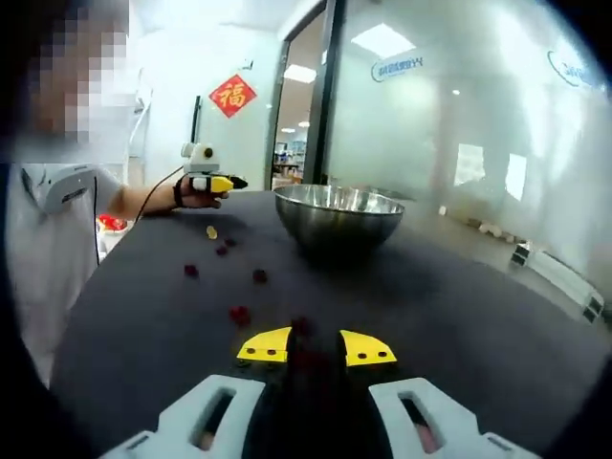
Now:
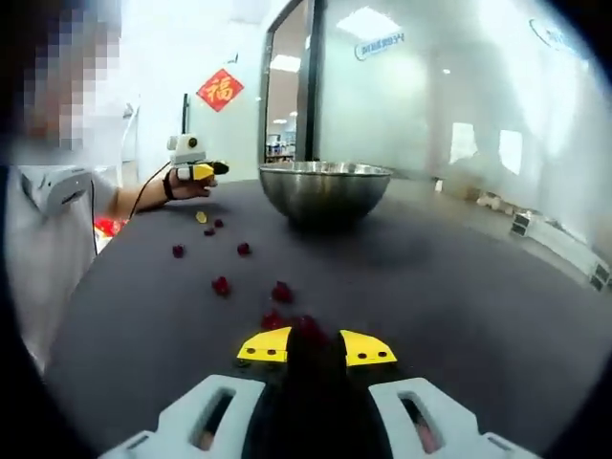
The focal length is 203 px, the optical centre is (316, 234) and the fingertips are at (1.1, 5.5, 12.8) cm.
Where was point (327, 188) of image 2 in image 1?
[341, 223]
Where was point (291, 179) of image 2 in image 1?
[307, 211]
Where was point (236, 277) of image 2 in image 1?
[250, 304]
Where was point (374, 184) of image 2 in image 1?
[387, 221]
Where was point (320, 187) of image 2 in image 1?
[334, 221]
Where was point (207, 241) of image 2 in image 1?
[218, 261]
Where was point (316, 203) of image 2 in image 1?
[329, 235]
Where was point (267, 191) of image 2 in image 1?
[282, 217]
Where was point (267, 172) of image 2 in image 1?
[284, 201]
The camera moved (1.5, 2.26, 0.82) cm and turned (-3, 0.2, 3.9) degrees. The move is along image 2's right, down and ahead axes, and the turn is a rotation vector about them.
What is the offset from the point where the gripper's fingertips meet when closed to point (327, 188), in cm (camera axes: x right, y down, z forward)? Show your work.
Same point in image 1: (341, 223)
Lens distortion: small
Corrected for the turn = (341, 223) rotated by (3, -0.2, -3.9) degrees = (339, 211)
Shift in y = 211 − 188 = 23 px
Pixels from centre = 211 − 234 = -23 px
Depth = (focal length × move down − pixels from centre × move ahead) / shift = (203 × 2.26 − (-23) × 0.82) / 23 = (458.78 − (-18.86)) / 23 = 477.64 / 23 = 20.8 cm
Right of the camera = (x − centre x) × depth / focal length = (327 − 316) × 20.8 / 203 = 1.1 cm
Down from the camera = (y − centre y) × depth / focal length = (188 − 234) × 20.8 / 203 = -4.7 cm
From the fingertips = (right, down, depth) − fingertips = (1.1, -4.7, 20.8) − (1.1, 5.5, 12.8) = (0.0, -10.2, 8.0) cm
Between the fingers? no
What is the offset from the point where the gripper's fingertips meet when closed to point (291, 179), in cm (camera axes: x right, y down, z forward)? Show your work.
Same point in image 1: (307, 211)
Lens distortion: small
Corrected for the turn = (307, 211) rotated by (3, -0.2, -3.9) degrees = (304, 201)
Shift in y = 201 − 179 = 22 px
Pixels from centre = 201 − 234 = -33 px
Depth = (focal length × move down − pixels from centre × move ahead) / shift = (203 × 2.26 − (-33) × 0.82) / 22 = (458.78 − (-27.06)) / 22 = 485.84 / 22 = 22.1 cm
Right of the camera ≈ -2.8 cm
Down from the camera ≈ -6.3 cm
From the fingertips = (right, down, depth) − fingertips = (-2.8, -6.3, 22.1) − (1.1, 5.5, 12.8) = (-3.9, -11.8, 9.3) cm
Between the fingers? no
